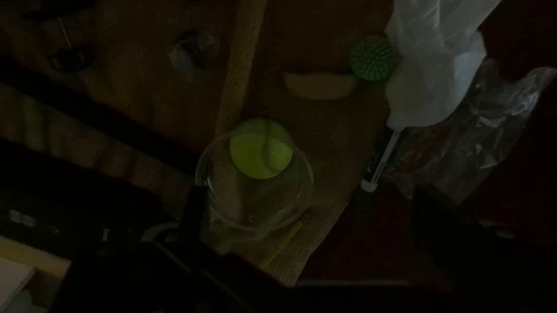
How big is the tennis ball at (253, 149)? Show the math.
True span ≈ 5.8 cm
Endpoints: (230, 156), (290, 140)
Apparent span = √((290 - 230)² + (156 - 140)²) = 62 px
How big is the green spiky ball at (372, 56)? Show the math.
True span ≈ 3.8 cm
Endpoints: (354, 47), (394, 69)
Apparent span = √((394 - 354)² + (69 - 47)²) = 46 px
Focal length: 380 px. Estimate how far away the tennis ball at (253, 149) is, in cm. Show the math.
Depth = focal length · true span / apparent span = 380 · 5.8 / 62 = 35.5 cm
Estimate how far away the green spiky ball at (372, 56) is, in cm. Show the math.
Depth = focal length · true span / apparent span = 380 · 3.8 / 46 = 31.4 cm
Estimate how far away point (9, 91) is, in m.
0.420
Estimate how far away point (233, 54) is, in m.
0.352
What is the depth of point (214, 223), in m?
0.458
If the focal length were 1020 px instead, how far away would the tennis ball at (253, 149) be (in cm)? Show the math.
Depth = focal length · true span / apparent span = 1020 · 5.8 / 62 = 95.4 cm
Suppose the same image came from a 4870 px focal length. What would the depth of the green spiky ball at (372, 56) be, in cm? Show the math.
Depth = focal length · true span / apparent span = 4870 · 3.8 / 46 = 402.3 cm
